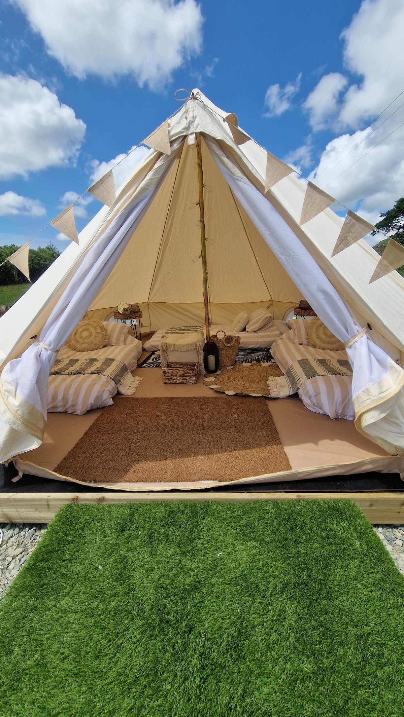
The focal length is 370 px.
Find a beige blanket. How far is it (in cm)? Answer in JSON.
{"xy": [99, 368], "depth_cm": 360.8}
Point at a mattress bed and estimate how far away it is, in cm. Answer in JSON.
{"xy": [243, 335], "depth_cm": 460.2}
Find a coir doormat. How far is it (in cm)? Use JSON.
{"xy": [177, 441], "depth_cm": 278.9}
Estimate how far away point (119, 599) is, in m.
1.82
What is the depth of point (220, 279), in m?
5.47
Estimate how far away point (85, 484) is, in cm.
233.2
